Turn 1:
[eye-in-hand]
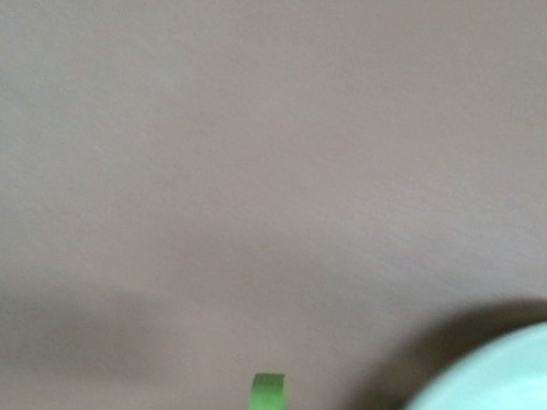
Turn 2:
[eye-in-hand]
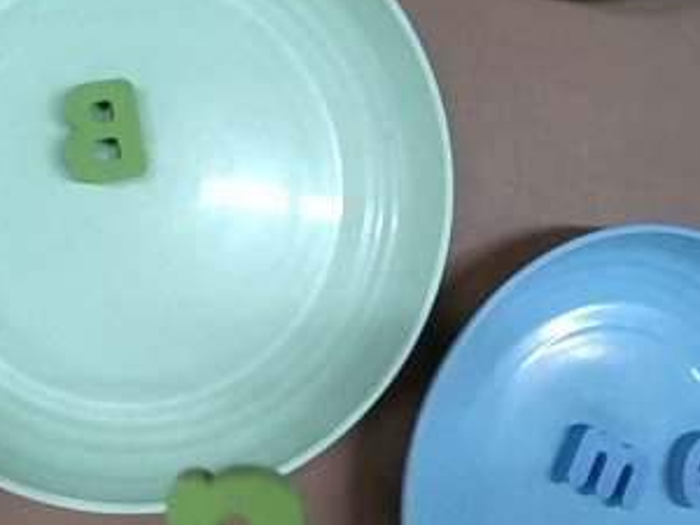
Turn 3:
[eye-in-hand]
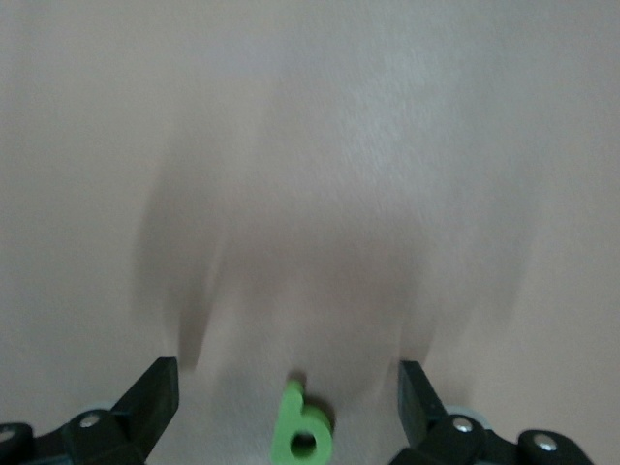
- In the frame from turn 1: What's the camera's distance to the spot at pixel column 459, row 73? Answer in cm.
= 24
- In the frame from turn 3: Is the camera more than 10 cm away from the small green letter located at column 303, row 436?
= Yep.
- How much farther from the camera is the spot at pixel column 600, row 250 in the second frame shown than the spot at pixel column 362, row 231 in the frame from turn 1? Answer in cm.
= 9
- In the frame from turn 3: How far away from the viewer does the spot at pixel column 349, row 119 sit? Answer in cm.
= 15
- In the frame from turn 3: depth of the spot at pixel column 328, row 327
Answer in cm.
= 16
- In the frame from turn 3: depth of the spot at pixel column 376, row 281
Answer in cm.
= 15
